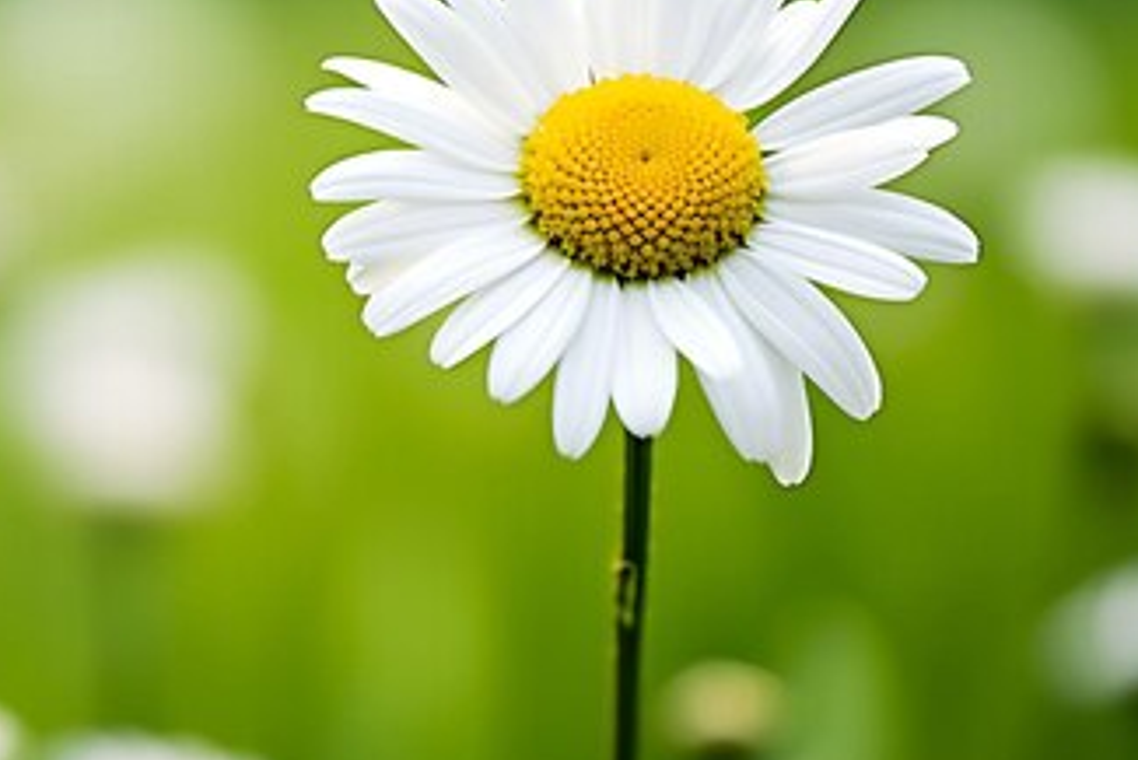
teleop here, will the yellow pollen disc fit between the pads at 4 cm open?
yes
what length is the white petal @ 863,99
1.6 cm
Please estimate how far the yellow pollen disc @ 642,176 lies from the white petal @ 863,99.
1.8 cm
